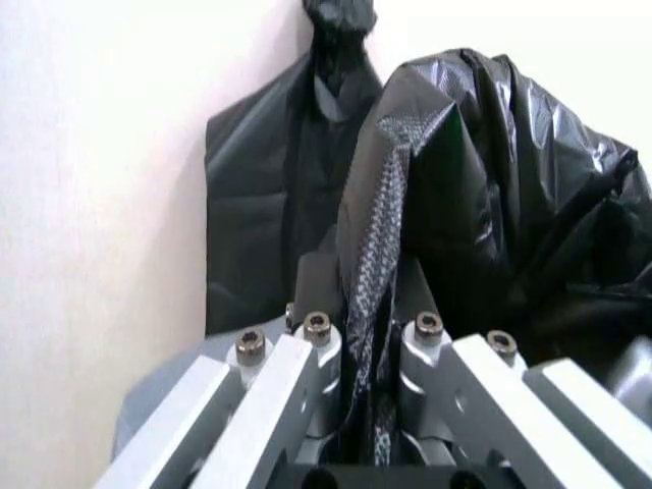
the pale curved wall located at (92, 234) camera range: 31.3 cm.
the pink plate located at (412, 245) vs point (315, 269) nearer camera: Not in view.
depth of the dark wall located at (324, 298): No dark wall visible.
